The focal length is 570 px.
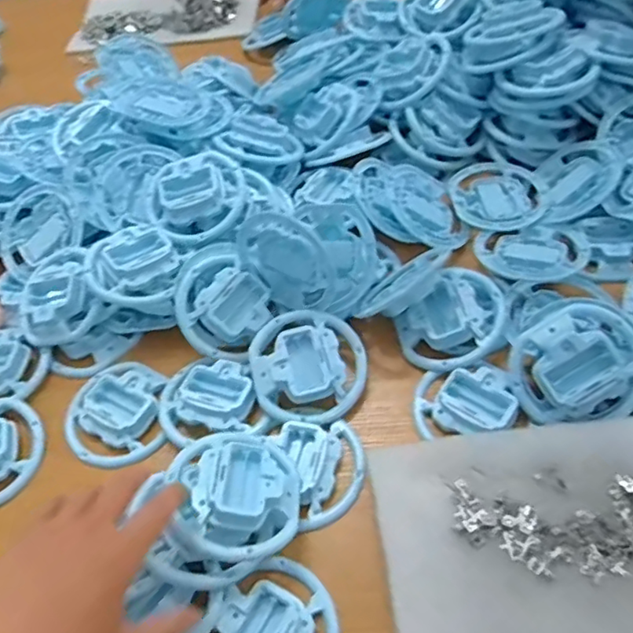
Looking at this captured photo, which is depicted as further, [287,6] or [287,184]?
[287,6]

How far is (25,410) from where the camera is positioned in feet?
1.711

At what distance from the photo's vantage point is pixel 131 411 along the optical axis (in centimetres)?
50.6

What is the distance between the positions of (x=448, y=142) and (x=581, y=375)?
0.316 m

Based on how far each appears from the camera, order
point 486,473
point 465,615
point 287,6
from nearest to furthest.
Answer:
point 465,615
point 486,473
point 287,6

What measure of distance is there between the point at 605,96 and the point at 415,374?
0.378m

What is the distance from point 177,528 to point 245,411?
12.7 cm

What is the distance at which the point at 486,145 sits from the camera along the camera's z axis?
0.660 meters

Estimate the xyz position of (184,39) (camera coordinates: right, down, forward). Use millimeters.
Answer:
(-200, -421, 882)

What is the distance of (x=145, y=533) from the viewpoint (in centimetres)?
33.9

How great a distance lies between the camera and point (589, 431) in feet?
1.481

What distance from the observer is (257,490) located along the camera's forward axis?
0.414 m

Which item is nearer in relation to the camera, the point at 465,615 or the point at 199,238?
the point at 465,615

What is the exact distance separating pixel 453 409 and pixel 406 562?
0.421 ft

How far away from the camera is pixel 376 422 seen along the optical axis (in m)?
0.495

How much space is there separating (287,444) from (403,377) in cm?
12.2

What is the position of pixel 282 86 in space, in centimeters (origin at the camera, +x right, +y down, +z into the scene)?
(-4.2, -28.3, 71.2)

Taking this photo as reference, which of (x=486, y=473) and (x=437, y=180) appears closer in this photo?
(x=486, y=473)

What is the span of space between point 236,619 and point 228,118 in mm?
513

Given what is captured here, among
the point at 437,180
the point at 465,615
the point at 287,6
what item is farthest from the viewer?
the point at 287,6

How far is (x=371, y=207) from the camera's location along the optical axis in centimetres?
59.5

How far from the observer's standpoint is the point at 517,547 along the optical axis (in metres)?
0.411

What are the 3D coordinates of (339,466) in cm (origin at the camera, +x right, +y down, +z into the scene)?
(1.9, 12.3, 46.9)
